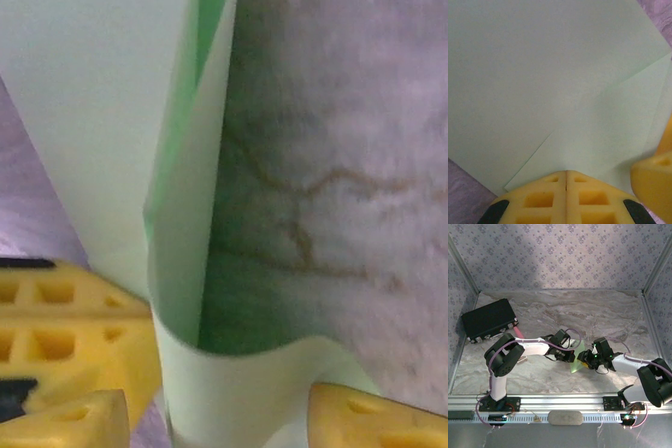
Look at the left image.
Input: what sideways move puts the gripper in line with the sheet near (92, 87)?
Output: About 3.0 centimeters to the left.
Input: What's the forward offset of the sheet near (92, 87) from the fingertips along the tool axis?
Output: Something like 4.5 centimeters.
